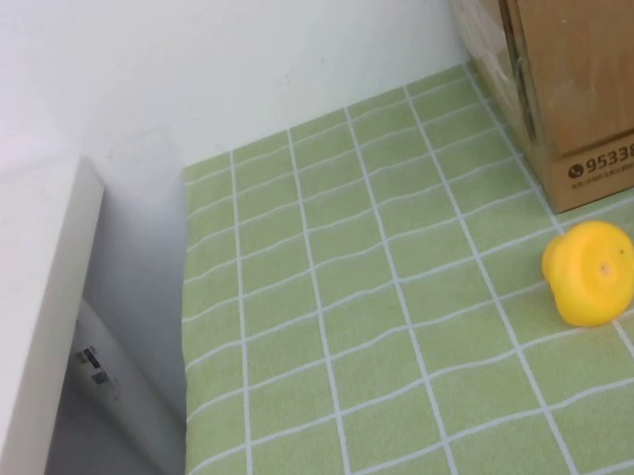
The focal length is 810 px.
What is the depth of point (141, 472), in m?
0.70
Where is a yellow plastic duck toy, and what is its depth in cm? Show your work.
Location: (590, 273)
Endpoints: (575, 226), (612, 319)
Span in the image = √((612 − 575)² + (319 − 226)²) = 100 px
True span ≈ 4.7 cm
Depth = focal length × true span / span in the image = 810 × 4.7 / 100 = 38.1 cm
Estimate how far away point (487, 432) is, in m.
0.36
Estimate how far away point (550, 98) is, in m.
0.39
